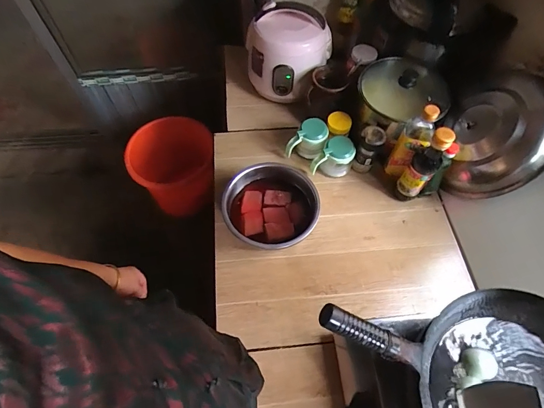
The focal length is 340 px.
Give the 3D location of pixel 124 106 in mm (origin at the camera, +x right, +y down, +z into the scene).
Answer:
(-622, -412, 1416)

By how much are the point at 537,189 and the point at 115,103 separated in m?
1.453

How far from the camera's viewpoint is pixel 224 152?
933 millimetres

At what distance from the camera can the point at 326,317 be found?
44.7 centimetres

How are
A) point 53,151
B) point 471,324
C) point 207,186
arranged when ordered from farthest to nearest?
point 53,151 > point 207,186 > point 471,324

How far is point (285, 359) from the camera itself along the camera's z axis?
69.1 cm

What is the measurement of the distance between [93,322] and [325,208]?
0.689 metres

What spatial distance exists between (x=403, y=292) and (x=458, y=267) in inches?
5.96

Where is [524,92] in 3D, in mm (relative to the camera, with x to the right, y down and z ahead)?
(562, -249, 754)

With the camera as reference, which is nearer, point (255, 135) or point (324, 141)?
point (324, 141)

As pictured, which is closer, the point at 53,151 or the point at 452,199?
the point at 452,199

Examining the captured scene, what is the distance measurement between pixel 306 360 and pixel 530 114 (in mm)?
681

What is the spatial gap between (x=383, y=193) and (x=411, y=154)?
13.1 centimetres

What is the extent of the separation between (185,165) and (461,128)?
907 millimetres

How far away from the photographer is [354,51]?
2.963 feet

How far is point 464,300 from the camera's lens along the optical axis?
54.1cm

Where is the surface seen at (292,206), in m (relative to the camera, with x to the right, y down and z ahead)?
(0.051, 0.005, 0.825)

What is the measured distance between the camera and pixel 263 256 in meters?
0.798

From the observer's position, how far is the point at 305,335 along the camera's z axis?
71.3 centimetres

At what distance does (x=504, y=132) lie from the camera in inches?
28.93

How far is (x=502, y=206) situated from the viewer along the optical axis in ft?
2.453

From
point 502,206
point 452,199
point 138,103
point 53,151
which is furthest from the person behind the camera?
point 53,151
